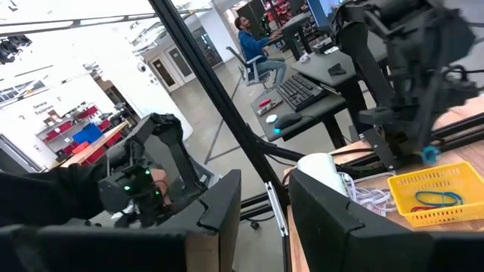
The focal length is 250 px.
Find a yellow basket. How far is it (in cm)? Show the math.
Location: (454, 177)
Edges: (433, 167), (442, 223)
Span in pixels = sqrt((442 - 433)^2 + (223 - 167)^2) = 57 px
True span ≈ 12.0 cm
Distance from the camera = focal length * true span / span in pixels = 250 * 12.0 / 57 = 52.6 cm
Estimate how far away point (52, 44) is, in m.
4.119
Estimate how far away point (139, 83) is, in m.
4.212
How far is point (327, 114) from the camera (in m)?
1.012
